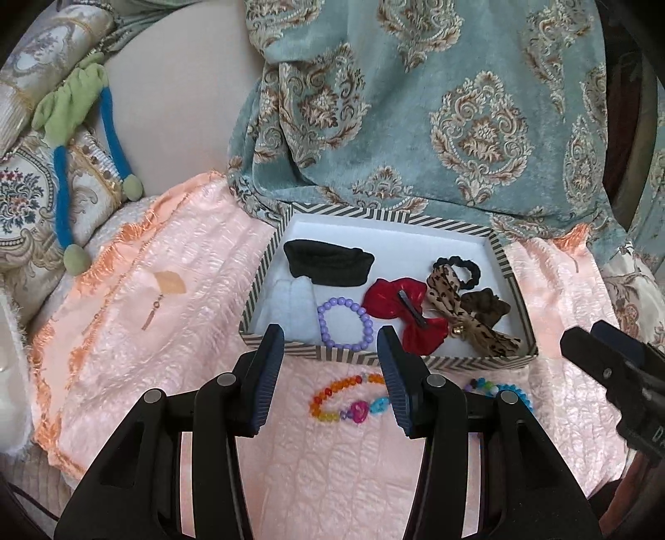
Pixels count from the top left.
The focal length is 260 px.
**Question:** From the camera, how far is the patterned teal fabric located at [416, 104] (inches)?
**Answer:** around 14.1 in

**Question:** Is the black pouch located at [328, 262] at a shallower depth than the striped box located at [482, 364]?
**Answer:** nope

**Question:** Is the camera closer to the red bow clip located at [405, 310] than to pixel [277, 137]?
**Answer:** yep

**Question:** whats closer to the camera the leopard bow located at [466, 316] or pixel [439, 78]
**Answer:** the leopard bow located at [466, 316]

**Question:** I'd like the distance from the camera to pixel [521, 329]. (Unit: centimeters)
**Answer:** around 24.7 cm

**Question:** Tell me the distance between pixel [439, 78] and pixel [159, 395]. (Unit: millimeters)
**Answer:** around 531 mm

